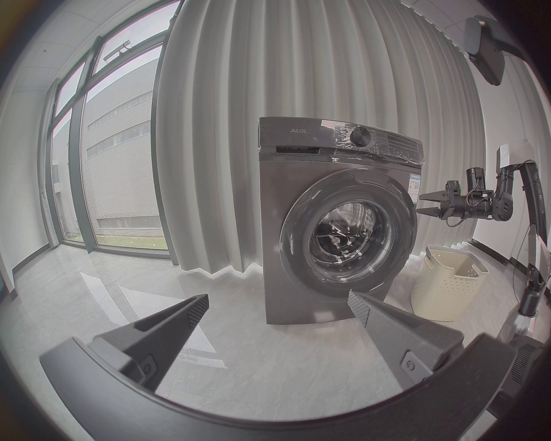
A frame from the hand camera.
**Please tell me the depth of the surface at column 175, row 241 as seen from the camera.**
About 89.4 cm from the camera.

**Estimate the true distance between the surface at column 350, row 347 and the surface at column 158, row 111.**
Roughly 157.5 cm in a straight line.

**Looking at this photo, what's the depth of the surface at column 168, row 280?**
Looks like 88.6 cm.

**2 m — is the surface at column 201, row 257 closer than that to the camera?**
Yep

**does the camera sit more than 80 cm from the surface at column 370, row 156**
Nope

